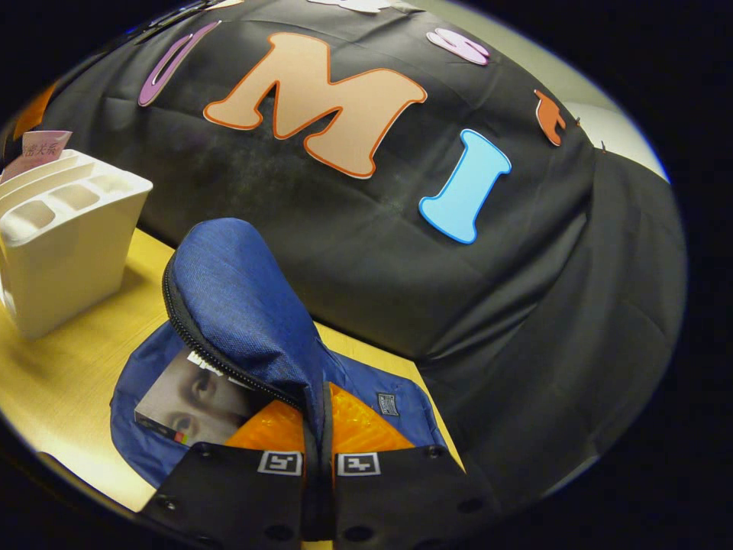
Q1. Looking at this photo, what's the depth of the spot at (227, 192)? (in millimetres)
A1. The spot at (227, 192) sits about 398 mm away.

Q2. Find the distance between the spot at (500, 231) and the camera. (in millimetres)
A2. About 549 mm.

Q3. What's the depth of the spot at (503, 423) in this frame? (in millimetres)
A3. Its depth is about 612 mm.

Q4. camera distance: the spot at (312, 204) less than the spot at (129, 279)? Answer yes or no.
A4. No.

